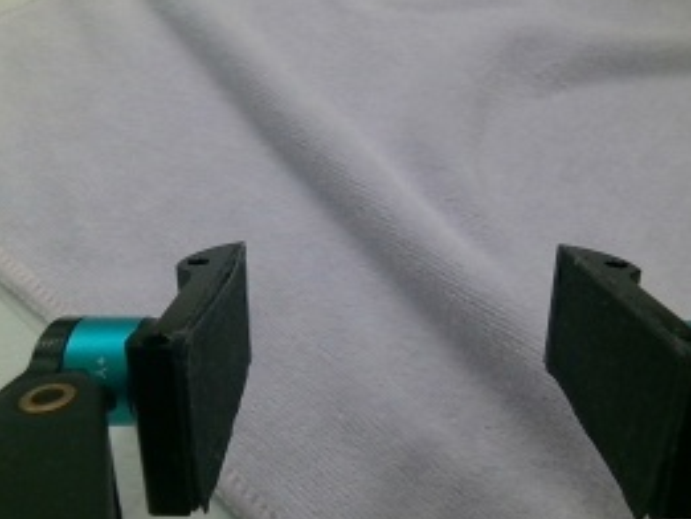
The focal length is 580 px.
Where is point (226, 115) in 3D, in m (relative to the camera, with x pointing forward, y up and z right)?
(0.208, 0.052, -0.043)

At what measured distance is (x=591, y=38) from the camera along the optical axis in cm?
24.2

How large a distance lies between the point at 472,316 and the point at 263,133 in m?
0.098

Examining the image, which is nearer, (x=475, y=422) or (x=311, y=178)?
(x=475, y=422)

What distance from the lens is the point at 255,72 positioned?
8.85 inches

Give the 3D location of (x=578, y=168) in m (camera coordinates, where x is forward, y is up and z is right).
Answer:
(0.202, 0.032, 0.082)

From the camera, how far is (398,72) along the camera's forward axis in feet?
0.762

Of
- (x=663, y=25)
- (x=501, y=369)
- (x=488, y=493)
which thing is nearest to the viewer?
(x=488, y=493)

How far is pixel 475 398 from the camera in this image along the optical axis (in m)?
0.145

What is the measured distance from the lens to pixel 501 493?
13.0cm

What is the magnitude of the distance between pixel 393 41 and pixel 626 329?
0.640ft

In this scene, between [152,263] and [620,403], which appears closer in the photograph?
[620,403]

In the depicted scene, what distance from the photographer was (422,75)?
0.232 meters

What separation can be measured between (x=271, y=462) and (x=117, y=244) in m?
0.081

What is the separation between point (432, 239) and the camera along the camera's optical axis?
0.177 meters

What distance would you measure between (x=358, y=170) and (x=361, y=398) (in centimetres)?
8.2

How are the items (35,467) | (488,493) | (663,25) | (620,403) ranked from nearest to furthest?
(35,467) < (620,403) < (488,493) < (663,25)

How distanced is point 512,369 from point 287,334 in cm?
6.0

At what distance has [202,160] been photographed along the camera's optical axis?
7.59 inches

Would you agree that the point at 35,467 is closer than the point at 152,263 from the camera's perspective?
Yes

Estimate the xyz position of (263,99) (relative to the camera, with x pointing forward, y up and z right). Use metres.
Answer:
(0.215, 0.060, -0.031)

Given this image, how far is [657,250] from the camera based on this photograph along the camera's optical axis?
0.586 ft

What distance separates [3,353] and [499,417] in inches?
5.00
